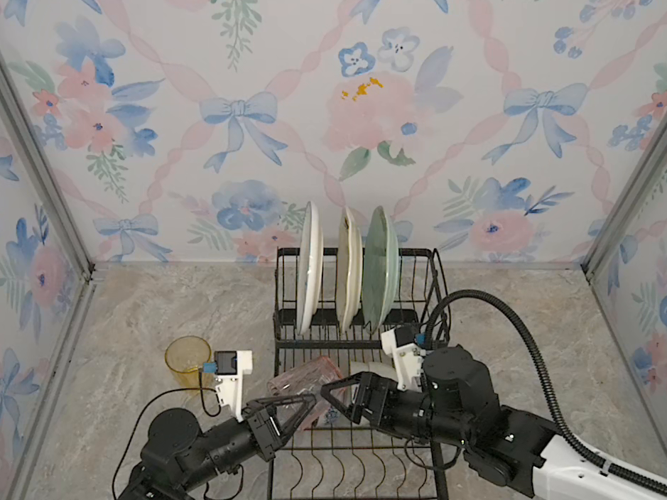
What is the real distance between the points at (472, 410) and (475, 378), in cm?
3.9
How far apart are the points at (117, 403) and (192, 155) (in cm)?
50.1
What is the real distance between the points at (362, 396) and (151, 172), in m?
0.692
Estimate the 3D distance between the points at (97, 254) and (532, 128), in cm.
97.2
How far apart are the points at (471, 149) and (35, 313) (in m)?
0.927
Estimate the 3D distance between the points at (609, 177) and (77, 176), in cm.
108.8
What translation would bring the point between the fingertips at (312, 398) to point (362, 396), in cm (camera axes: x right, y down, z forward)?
6.2, -1.2, -6.2
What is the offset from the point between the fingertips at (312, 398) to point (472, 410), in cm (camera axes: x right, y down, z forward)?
17.5, -0.7, -13.9
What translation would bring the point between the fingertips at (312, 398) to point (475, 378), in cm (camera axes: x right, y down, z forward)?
17.5, -4.4, -15.1
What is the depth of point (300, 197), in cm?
112.5
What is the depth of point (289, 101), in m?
0.969
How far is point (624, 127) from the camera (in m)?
1.006
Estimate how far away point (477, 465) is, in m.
0.584
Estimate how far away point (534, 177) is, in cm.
109.6
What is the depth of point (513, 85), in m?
0.945
